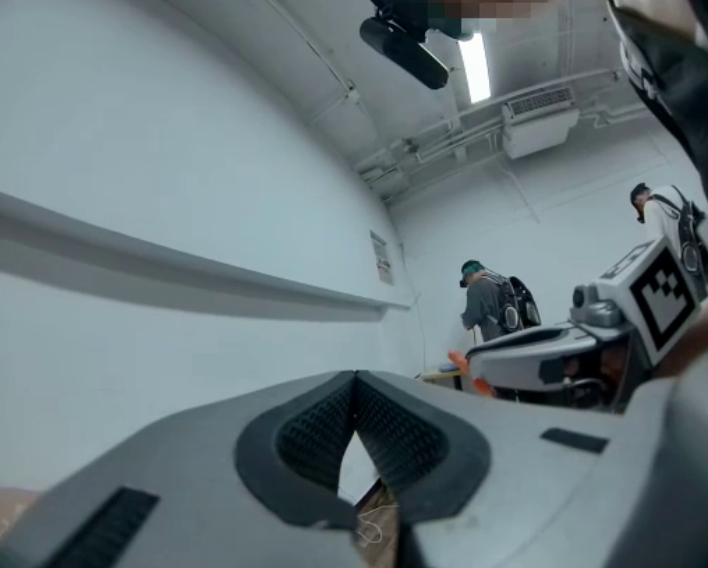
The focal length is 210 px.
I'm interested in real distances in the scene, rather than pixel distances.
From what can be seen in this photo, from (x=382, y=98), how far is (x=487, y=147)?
1.705 metres

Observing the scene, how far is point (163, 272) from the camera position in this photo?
600 millimetres

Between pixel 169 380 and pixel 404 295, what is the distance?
227.2 centimetres

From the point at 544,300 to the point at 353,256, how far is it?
87.45 inches

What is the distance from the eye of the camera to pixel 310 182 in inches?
52.31

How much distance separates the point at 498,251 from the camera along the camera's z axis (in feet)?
7.319

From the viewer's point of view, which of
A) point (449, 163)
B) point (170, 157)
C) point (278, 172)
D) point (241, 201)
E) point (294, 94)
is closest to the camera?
point (170, 157)

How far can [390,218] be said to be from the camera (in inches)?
115.79

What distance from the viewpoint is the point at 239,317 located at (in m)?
0.834

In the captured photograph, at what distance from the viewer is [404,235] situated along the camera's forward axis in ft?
9.330

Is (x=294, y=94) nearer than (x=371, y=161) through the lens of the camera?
Yes

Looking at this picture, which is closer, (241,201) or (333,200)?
(241,201)

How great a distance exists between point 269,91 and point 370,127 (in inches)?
40.74

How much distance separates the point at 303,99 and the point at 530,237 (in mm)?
2836

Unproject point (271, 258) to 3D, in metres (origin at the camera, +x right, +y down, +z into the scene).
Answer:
(-0.368, -0.108, 0.888)

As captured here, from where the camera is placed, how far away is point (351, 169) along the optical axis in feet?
7.014

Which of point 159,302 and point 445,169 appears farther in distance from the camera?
point 445,169

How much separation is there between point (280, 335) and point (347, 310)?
64.2 centimetres

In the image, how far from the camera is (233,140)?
81.6 cm

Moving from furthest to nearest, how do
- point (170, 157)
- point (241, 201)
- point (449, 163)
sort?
point (449, 163)
point (241, 201)
point (170, 157)

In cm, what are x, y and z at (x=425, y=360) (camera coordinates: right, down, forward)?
(89.4, 97.0, 251.2)

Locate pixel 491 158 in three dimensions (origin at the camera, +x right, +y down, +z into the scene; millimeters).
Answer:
(1866, -1652, 2242)

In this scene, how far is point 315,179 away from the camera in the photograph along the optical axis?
1.410 meters
